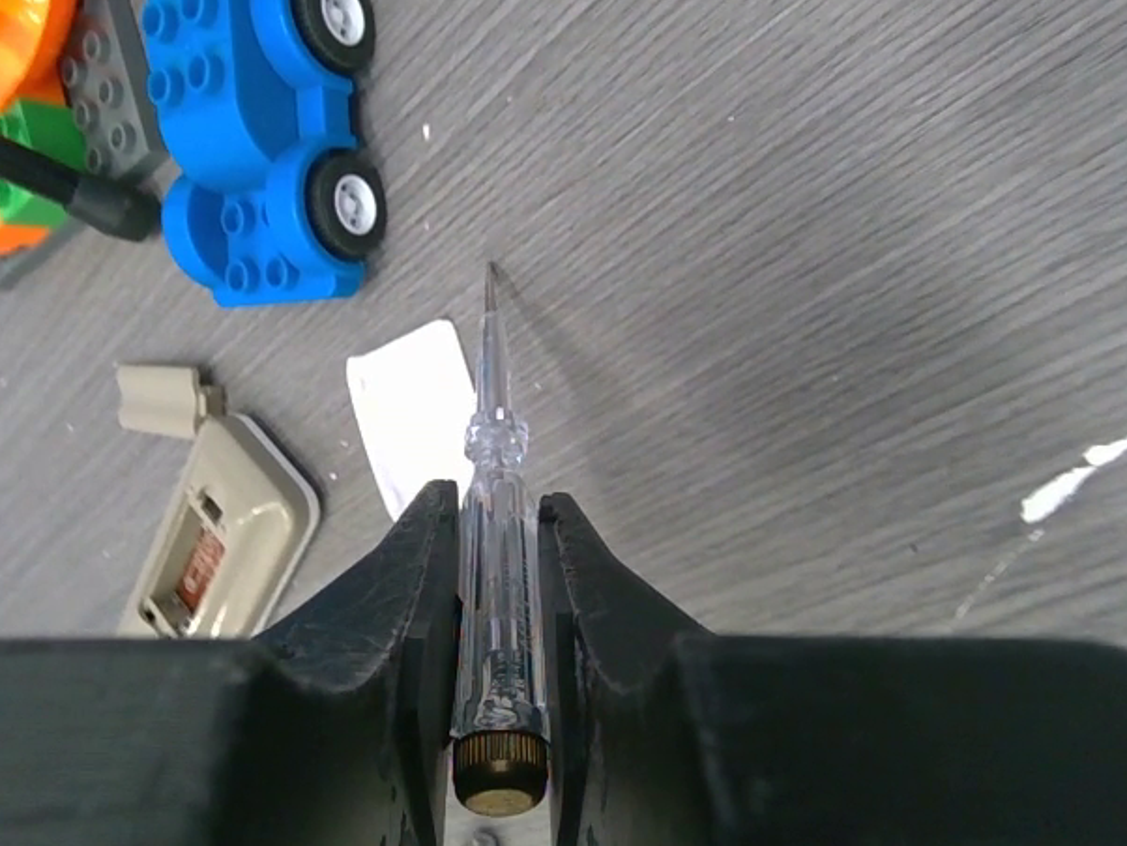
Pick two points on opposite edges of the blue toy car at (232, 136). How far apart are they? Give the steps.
Physical size ≈ 4.8 cm
Opposite edges: (165, 140), (352, 129)
Size in pixels = √((352 − 165)² + (140 − 129)²) = 187 px
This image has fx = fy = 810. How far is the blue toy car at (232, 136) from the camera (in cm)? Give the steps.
Depth = focal length × physical size ÷ size in pixels = 810 × 4.8 ÷ 187 = 20.8 cm
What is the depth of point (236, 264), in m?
0.224
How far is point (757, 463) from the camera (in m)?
0.174
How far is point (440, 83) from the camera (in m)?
0.207
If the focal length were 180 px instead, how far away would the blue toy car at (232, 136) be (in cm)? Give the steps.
Depth = focal length × physical size ÷ size in pixels = 180 × 4.8 ÷ 187 = 4.6 cm
